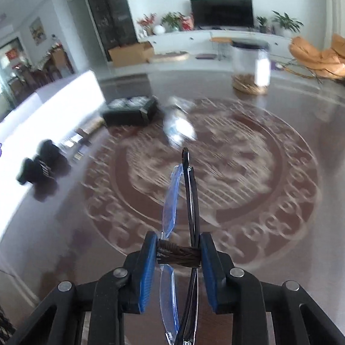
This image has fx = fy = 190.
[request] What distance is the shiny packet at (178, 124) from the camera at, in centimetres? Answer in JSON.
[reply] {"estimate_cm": 25}
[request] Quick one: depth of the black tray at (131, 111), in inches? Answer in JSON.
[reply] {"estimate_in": 12}
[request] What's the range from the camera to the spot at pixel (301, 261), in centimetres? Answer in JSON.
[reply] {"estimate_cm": 14}
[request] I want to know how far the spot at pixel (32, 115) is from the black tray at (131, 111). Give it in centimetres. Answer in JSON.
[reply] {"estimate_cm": 20}
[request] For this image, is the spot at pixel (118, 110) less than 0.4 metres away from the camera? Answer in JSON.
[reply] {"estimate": true}
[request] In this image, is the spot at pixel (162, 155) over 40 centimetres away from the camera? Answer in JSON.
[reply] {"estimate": false}
